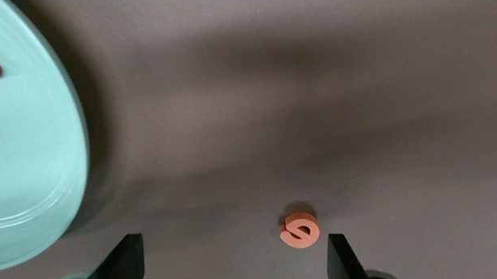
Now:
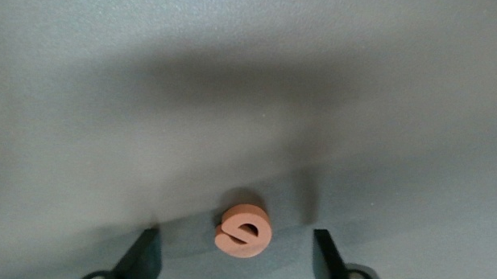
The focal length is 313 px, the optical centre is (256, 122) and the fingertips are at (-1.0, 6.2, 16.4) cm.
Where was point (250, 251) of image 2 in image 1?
[303, 243]
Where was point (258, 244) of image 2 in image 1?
[309, 239]
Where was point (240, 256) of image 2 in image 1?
[296, 246]
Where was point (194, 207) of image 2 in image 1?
[266, 211]
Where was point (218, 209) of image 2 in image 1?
[283, 214]
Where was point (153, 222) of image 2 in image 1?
[238, 218]
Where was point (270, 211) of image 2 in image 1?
[318, 218]
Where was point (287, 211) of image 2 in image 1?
[330, 219]
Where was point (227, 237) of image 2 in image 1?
[288, 233]
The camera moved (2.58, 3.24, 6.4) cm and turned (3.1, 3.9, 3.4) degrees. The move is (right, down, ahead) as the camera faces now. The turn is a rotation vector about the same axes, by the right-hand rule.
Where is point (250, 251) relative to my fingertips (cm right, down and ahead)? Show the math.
In image 1: (303, 243)
Lens distortion: small
Corrected for the turn = (303, 243) rotated by (-3.1, -3.9, -3.4) degrees = (290, 259)
Shift in x = 290 − 250 = 40 px
Pixels from centre = 290 − 256 = 34 px
Depth = (focal length × move right − pixels from centre × move ahead) / shift = (313 × 2.58 − 34 × 6.4) / 40 = (807.54 − 217.6) / 40 = 589.94 / 40 = 14.7 cm
Right of the camera = (x − centre x) × depth / focal length = (250 − 256) × 14.7 / 313 = -0.3 cm
Down from the camera = (y − centre y) × depth / focal length = (251 − 122) × 14.7 / 313 = 6.1 cm
Offset = (right, down, depth) − fingertips = (-0.3, 6.1, 14.7) − (-1.0, 6.2, 16.4) = (0.7, -0.1, -1.7) cm
Between the fingers? yes
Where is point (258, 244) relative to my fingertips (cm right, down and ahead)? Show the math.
In image 1: (309, 239)
Lens distortion: small
Corrected for the turn = (309, 239) rotated by (-3.1, -3.9, -3.4) degrees = (296, 255)
Shift in x = 296 − 258 = 38 px
Pixels from centre = 296 − 256 = 40 px
Depth = (focal length × move right − pixels from centre × move ahead) / shift = (313 × 2.58 − 40 × 6.4) / 38 = (807.54 − 256) / 38 = 551.54 / 38 = 14.5 cm
Right of the camera = (x − centre x) × depth / focal length = (258 − 256) × 14.5 / 313 = 0.1 cm
Down from the camera = (y − centre y) × depth / focal length = (244 − 122) × 14.5 / 313 = 5.7 cm
Offset = (right, down, depth) − fingertips = (0.1, 5.7, 14.5) − (-1.0, 6.2, 16.4) = (1.1, -0.5, -1.9) cm
Between the fingers? yes
